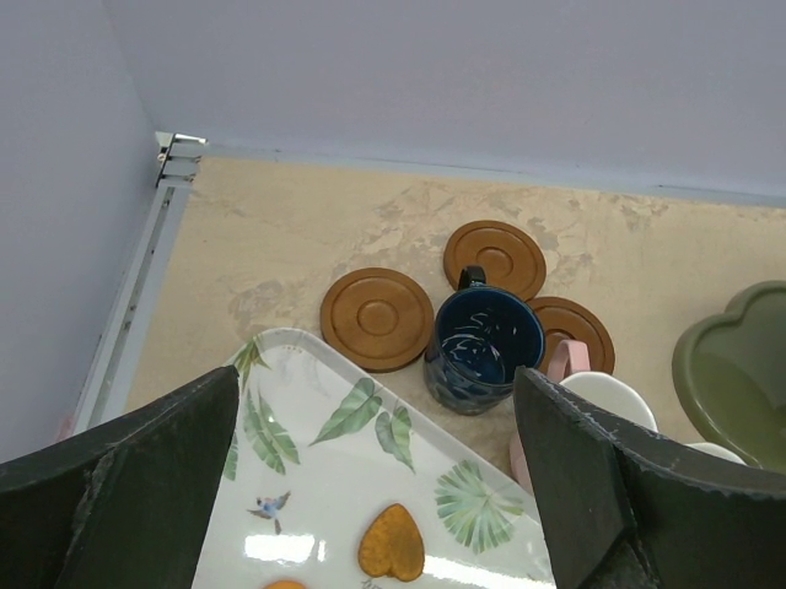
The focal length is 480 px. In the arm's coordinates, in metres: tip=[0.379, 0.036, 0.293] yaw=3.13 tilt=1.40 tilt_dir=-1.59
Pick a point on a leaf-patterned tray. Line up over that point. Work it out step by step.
Leaf-patterned tray: pixel (328, 448)
Going straight down, the gripper lands at: (354, 510)
Error right in the image ≈ -0.025 m
Error up in the image ≈ 0.047 m
Image right, in the arm's axes = (cos(yaw), sin(yaw)) = (cos(3.13), sin(3.13)) = (-1.000, 0.012)
Image up, in the arm's axes = (-sin(yaw), cos(yaw)) = (-0.012, -1.000)
Move = error right * image right + error up * image up = -0.025 * (-1.000, 0.012) + 0.047 * (-0.012, -1.000) = (0.024, -0.047) m
New position = tip + move = (0.379, 0.036) + (0.024, -0.047) = (0.403, -0.011) m
Distance to move = sqrt(0.024^2 + (-0.047)^2) = 0.053 m
Lined up already (within 0.02 m)? 0.053 >= 0.02, so no
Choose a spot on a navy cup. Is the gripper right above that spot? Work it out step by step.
Navy cup: pixel (486, 334)
Going straight down, the gripper lands at: (354, 510)
Error right in the image ≈ 0.108 m
Error up in the image ≈ 0.141 m
Image right, in the arm's axes = (cos(yaw), sin(yaw)) = (cos(3.13), sin(3.13)) = (-1.000, 0.012)
Image up, in the arm's axes = (-sin(yaw), cos(yaw)) = (-0.012, -1.000)
Move = error right * image right + error up * image up = 0.108 * (-1.000, 0.012) + 0.141 * (-0.012, -1.000) = (-0.110, -0.140) m
New position = tip + move = (0.379, 0.036) + (-0.110, -0.140) = (0.269, -0.104) m
Distance to move = sqrt((-0.110)^2 + (-0.140)^2) = 0.178 m
Lined up (within 0.02 m)? 0.178 >= 0.02, so no
